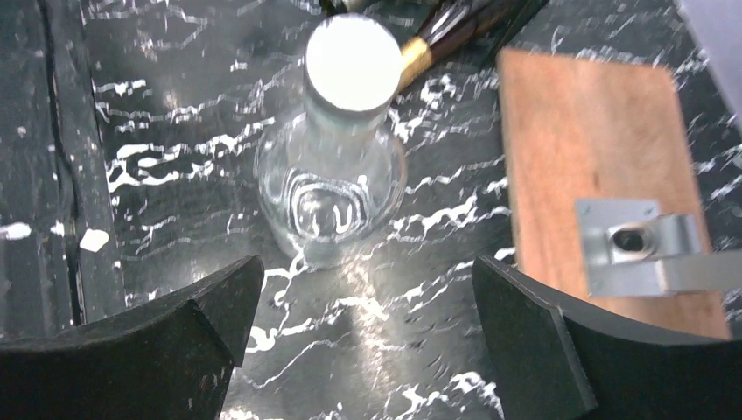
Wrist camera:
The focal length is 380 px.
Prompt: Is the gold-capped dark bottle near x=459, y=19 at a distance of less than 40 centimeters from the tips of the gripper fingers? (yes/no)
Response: Yes.

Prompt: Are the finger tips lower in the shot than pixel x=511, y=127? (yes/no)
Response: Yes.

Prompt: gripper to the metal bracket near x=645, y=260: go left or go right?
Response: right

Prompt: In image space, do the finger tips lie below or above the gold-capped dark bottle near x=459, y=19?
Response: Below.

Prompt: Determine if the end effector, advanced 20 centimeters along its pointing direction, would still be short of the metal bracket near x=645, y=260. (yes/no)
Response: No.

